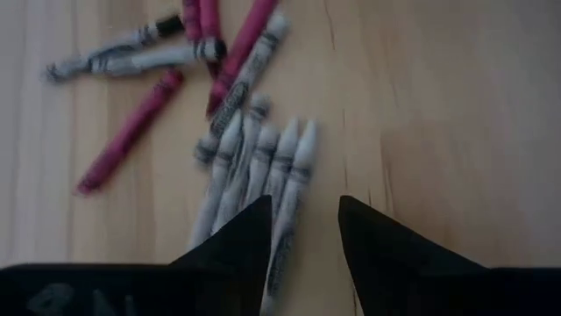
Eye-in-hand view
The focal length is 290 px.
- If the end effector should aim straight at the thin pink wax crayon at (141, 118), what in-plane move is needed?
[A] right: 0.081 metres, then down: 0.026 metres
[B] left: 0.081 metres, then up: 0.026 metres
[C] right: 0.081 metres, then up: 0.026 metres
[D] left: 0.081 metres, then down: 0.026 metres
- B
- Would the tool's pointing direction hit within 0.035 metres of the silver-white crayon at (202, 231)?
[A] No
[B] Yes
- A
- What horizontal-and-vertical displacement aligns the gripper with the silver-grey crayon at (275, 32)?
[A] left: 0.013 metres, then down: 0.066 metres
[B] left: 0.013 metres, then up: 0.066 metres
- B
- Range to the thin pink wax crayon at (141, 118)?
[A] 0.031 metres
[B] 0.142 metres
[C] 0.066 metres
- B
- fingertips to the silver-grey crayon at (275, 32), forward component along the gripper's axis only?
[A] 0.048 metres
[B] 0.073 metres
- A
